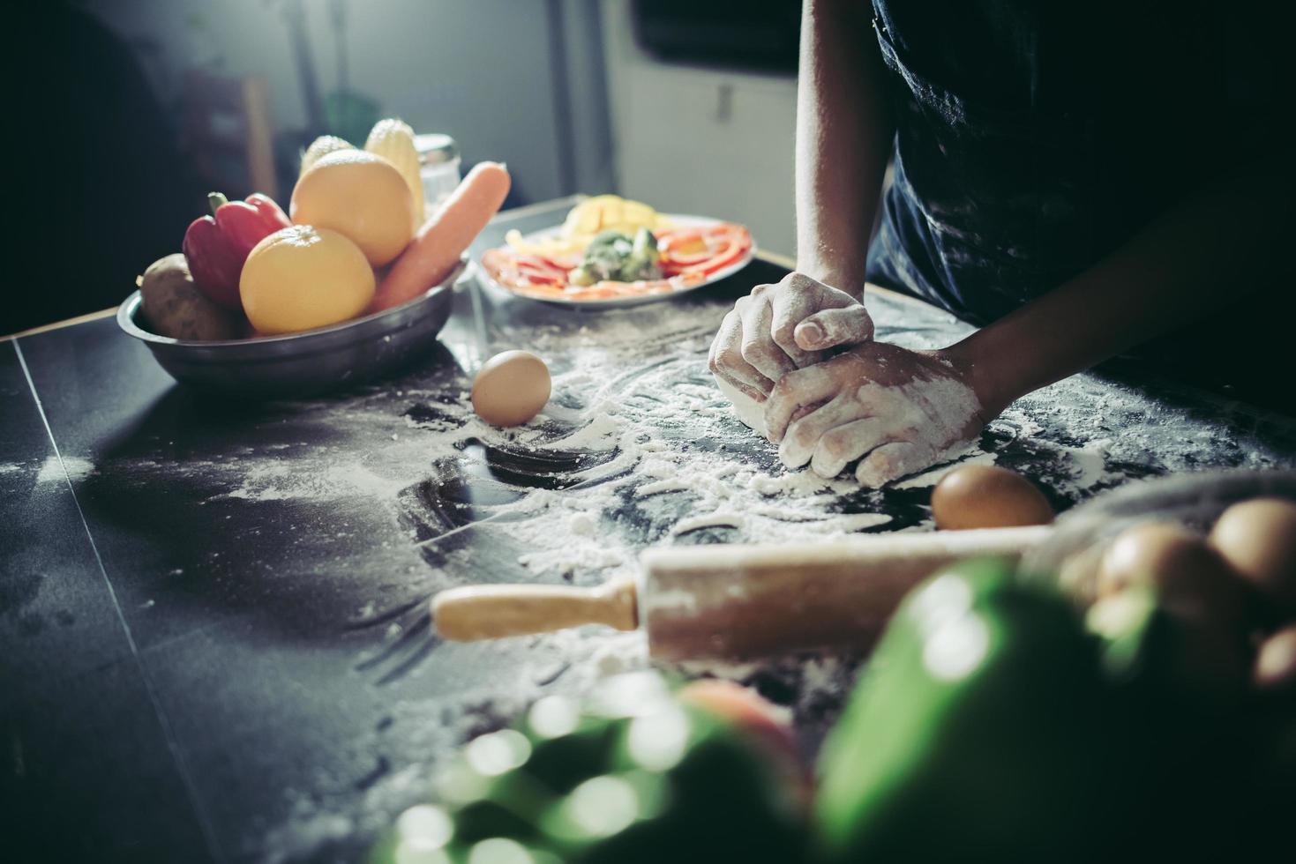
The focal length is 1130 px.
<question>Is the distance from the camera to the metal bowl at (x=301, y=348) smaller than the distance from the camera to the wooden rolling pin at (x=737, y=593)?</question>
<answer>Nope</answer>
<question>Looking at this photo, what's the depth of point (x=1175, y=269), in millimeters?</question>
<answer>661</answer>
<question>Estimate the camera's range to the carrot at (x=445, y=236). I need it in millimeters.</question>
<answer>835</answer>
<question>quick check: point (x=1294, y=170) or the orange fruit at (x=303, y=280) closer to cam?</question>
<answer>point (x=1294, y=170)</answer>
